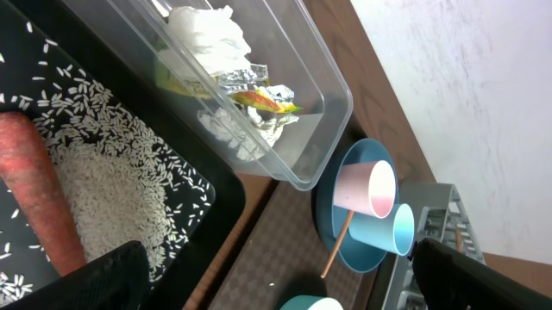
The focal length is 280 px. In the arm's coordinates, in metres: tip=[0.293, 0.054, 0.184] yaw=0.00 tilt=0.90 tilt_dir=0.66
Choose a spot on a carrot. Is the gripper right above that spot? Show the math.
Carrot: pixel (28, 171)
Spot straight below the gripper: (114, 203)
Error right in the picture ≈ -0.056 m
Error up in the picture ≈ 0.026 m
Picture right, in the arm's axes = (cos(yaw), sin(yaw)) = (cos(0.00), sin(0.00)) = (1.000, 0.000)
Picture up, in the arm's axes = (-sin(yaw), cos(yaw)) = (0.000, 1.000)
Move = error right × picture right + error up × picture up = -0.056 × (1.000, 0.000) + 0.026 × (0.000, 1.000) = (-0.056, 0.026) m
New position = tip + move = (0.293, 0.054) + (-0.056, 0.026) = (0.237, 0.080) m
Distance to move = √((-0.056)² + 0.026²) = 0.062 m
Lined up (within 0.02 m)? 0.062 ≥ 0.02, so no
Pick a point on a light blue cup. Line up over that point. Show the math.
Light blue cup: pixel (385, 232)
Spot straight below the gripper: (114, 203)
Error right in the picture ≈ 0.325 m
Error up in the picture ≈ -0.060 m
Picture right, in the arm's axes = (cos(yaw), sin(yaw)) = (cos(0.00), sin(0.00)) = (1.000, 0.000)
Picture up, in the arm's axes = (-sin(yaw), cos(yaw)) = (0.000, 1.000)
Move = error right × picture right + error up × picture up = 0.325 × (1.000, 0.000) + (-0.060) × (0.000, 1.000) = (0.325, -0.060) m
New position = tip + move = (0.293, 0.054) + (0.325, -0.060) = (0.618, -0.006) m
Distance to move = √(0.325² + (-0.060)²) = 0.330 m
Already lined up (within 0.02 m)? 0.330 ≥ 0.02, so no
